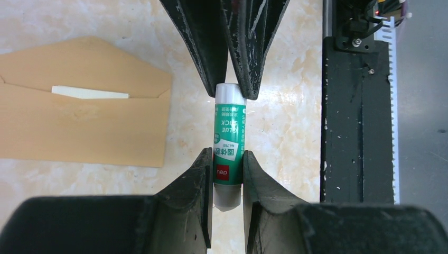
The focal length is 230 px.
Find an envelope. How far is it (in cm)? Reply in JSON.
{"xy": [59, 128], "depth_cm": 29.2}
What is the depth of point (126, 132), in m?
0.305
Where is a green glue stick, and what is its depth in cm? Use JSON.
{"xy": [231, 100], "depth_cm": 13.2}
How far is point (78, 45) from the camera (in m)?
0.308
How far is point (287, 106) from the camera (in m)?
0.347
